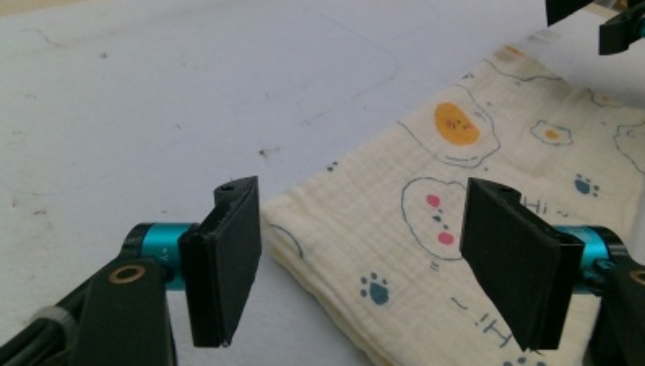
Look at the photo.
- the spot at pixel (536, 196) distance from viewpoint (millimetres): 219
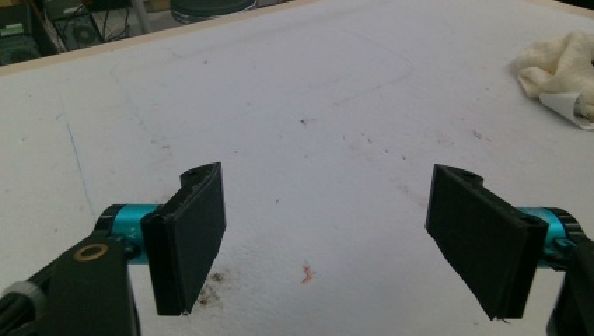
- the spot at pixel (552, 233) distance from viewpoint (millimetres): 73
